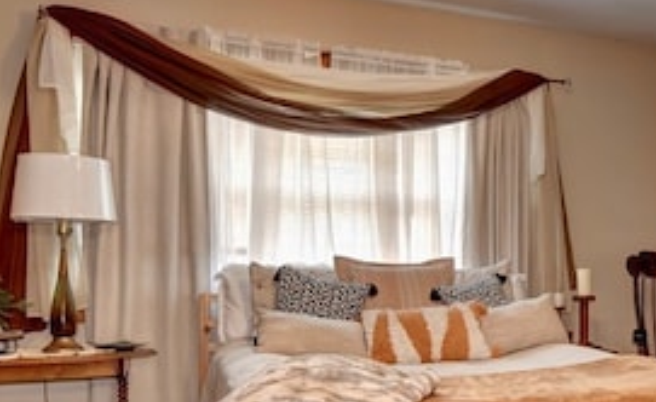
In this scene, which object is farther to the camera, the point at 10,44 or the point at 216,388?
the point at 10,44

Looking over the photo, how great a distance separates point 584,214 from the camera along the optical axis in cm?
440

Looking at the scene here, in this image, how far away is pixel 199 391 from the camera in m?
3.61

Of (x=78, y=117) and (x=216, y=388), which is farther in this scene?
(x=78, y=117)

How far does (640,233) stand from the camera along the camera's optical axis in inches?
177

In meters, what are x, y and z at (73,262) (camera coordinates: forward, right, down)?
(3.58, -1.14, 0.31)

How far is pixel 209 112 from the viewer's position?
12.7 ft

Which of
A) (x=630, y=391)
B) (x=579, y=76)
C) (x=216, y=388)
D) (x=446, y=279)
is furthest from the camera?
(x=579, y=76)

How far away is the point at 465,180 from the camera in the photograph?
13.5 feet

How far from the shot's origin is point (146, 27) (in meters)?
3.84

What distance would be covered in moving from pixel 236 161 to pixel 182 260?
22.8 inches

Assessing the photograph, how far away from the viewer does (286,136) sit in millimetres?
3924

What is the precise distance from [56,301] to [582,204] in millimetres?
2997

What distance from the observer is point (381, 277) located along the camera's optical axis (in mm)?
3482

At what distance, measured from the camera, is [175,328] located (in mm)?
3687

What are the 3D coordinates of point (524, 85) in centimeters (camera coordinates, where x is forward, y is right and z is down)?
(419, 116, -67)

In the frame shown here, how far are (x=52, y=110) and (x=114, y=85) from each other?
0.99ft

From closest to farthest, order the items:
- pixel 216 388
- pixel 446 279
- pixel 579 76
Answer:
1. pixel 216 388
2. pixel 446 279
3. pixel 579 76

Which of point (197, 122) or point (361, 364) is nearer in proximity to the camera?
point (361, 364)

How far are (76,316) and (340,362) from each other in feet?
5.60

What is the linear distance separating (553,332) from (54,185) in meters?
2.18

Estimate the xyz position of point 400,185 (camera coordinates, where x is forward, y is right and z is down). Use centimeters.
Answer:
(402, 42, -8)

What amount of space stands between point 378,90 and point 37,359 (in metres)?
2.06
